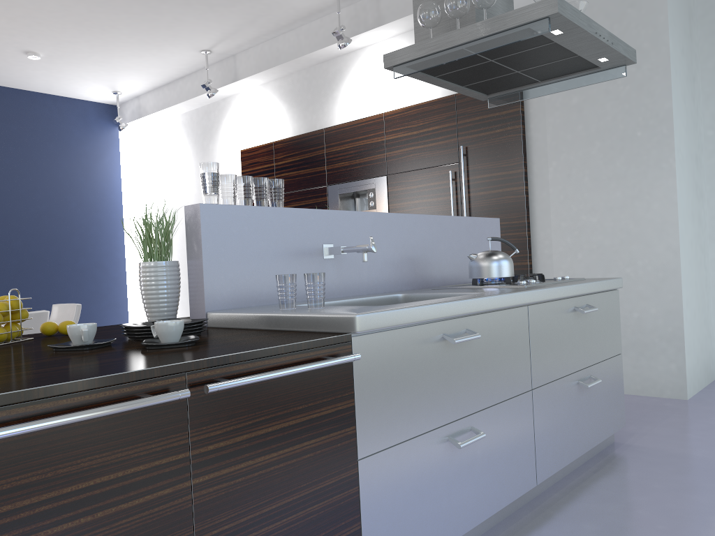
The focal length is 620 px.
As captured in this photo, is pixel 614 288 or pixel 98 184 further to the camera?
pixel 98 184

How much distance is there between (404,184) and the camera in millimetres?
5767

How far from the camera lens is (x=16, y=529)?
3.57 feet

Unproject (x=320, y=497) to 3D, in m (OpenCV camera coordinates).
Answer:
(-0.10, 0.61, 1.64)

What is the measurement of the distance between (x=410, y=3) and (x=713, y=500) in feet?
14.5

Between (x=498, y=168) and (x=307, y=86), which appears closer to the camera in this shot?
(x=498, y=168)

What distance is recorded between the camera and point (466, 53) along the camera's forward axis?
9.21 ft

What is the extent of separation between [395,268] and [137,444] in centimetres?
194

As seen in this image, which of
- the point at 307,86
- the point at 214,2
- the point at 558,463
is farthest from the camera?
the point at 307,86

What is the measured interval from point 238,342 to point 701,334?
4157 mm

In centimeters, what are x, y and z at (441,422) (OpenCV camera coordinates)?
(28, 52, 208)

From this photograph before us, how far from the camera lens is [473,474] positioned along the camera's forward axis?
222 cm

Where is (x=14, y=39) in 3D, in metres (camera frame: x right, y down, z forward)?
(-3.44, -2.29, 6.21)

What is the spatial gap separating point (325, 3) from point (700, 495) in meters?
4.96

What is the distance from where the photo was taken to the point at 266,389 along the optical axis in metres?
1.52

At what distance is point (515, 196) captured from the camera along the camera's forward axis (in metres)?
5.03

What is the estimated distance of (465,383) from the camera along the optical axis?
2199 mm

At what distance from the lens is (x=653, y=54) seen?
436cm

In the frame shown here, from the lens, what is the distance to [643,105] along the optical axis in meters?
4.42

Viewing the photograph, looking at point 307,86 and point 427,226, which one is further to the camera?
point 307,86

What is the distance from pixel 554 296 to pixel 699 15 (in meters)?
3.58

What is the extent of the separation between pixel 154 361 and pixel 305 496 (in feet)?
1.79

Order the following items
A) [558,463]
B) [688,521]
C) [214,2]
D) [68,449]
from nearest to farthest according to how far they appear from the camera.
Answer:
[68,449]
[688,521]
[558,463]
[214,2]
